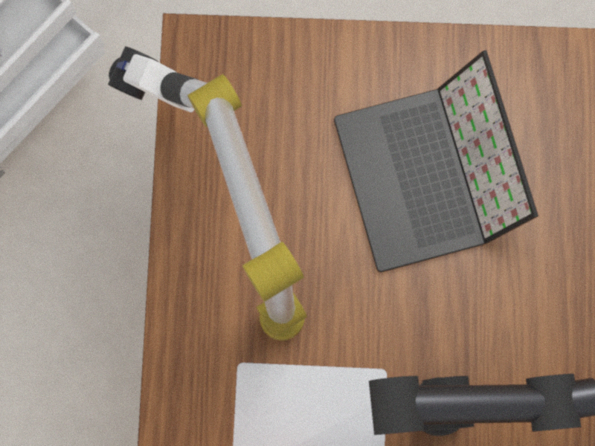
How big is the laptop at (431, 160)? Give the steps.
True span ≈ 31.1 cm
Edge pixels: (411, 96), (460, 251)
Span in pixels = √((460 - 411)² + (251 - 96)²) = 163 px
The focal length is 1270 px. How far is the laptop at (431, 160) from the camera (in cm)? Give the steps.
Depth = focal length · true span / span in pixels = 1270 · 31.1 / 163 = 242.3 cm
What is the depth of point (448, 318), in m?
2.350
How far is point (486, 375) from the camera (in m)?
2.331
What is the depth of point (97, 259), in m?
3.118
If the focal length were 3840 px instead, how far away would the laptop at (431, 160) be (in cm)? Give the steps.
Depth = focal length · true span / span in pixels = 3840 · 31.1 / 163 = 732.7 cm
